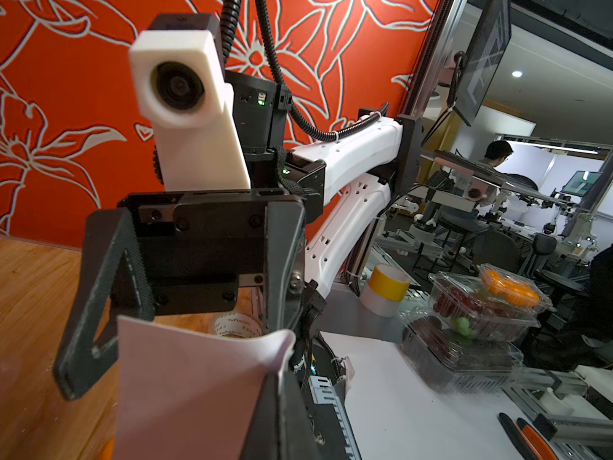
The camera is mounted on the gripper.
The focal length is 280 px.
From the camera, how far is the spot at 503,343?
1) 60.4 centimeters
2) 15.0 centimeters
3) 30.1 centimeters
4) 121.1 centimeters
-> 1) 60.4 centimeters
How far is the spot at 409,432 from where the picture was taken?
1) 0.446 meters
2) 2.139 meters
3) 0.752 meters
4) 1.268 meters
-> 1) 0.446 meters
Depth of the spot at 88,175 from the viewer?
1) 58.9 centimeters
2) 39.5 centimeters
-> 1) 58.9 centimeters
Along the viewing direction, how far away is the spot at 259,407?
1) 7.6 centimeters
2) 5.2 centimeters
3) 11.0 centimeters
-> 1) 7.6 centimeters
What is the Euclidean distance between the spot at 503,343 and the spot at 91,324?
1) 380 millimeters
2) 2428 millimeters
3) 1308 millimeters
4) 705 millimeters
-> 4) 705 millimeters
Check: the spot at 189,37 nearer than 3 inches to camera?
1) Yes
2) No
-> 2) No
